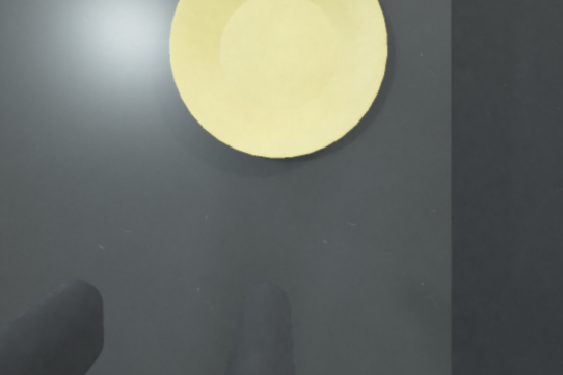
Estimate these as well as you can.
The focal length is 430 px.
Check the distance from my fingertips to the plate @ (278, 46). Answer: 12 in.
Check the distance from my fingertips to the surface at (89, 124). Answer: 13 in.
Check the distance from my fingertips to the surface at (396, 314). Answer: 13 in.
